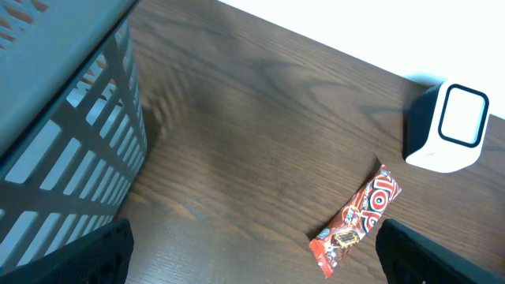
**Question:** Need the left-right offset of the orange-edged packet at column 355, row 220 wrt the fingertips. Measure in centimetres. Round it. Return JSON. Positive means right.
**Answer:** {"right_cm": 14}

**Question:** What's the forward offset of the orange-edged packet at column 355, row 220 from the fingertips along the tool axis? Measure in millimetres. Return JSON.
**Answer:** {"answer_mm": 194}

